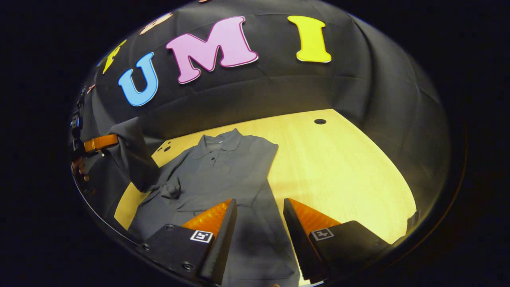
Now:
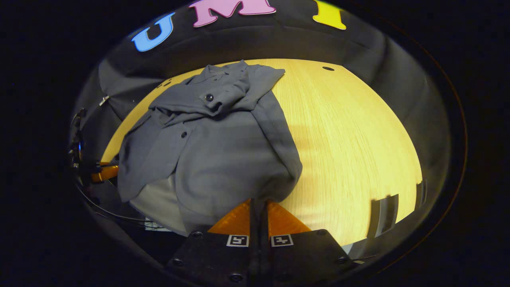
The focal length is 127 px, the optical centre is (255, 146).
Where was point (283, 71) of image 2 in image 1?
[276, 144]
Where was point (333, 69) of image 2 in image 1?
[326, 119]
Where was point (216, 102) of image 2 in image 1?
hidden
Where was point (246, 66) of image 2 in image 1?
[240, 138]
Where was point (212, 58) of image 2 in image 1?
[206, 122]
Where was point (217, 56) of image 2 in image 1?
[210, 121]
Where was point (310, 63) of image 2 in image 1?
[302, 117]
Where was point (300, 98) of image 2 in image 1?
[296, 185]
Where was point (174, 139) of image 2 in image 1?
hidden
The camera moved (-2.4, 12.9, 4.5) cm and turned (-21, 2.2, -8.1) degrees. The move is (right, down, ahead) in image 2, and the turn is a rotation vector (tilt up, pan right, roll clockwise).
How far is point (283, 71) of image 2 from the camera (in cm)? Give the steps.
In image 1: (276, 144)
Lens distortion: too large to triangulate
Estimated depth ~ 33.0 cm
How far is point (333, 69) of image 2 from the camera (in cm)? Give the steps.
In image 1: (326, 119)
Lens distortion: too large to triangulate
Estimated depth ~ 38.4 cm
